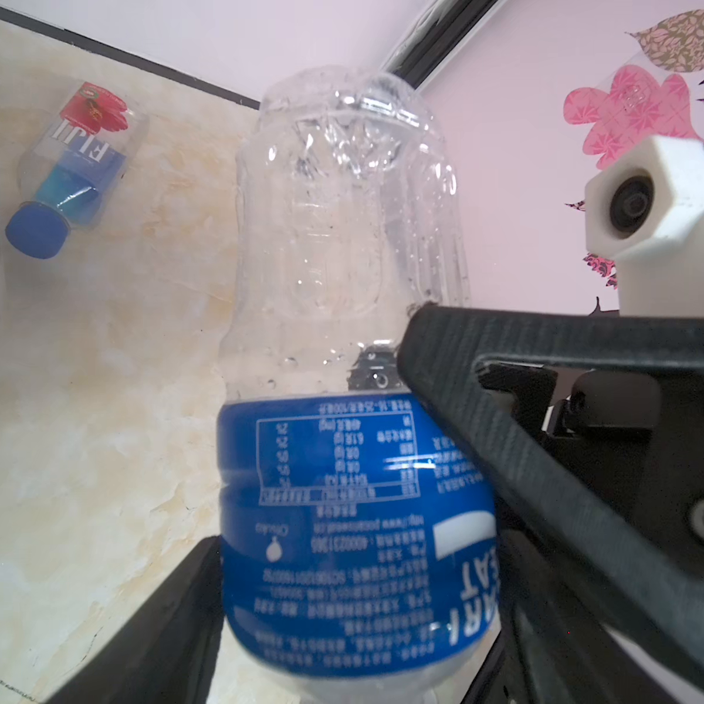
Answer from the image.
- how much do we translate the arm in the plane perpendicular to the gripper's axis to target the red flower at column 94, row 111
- Depth aside, aligning with the red flower at column 94, row 111 needs a move of 8.0 inches to the left and 3.8 inches up.
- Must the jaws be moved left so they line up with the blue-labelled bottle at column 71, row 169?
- Yes.
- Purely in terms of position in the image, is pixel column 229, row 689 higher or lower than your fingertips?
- Pixel column 229, row 689 is lower in the image.
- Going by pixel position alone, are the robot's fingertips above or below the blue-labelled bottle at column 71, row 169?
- The robot's fingertips appear below the blue-labelled bottle at column 71, row 169 in the frame.
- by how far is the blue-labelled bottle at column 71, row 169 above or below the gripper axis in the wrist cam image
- The up/down offset of the blue-labelled bottle at column 71, row 169 from the tool axis, in the gripper's frame, is 2.4 inches up.
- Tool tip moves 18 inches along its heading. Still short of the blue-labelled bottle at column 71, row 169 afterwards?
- No.
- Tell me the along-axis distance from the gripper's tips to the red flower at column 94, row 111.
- The axial distance from the jaws to the red flower at column 94, row 111 is 11.6 inches.
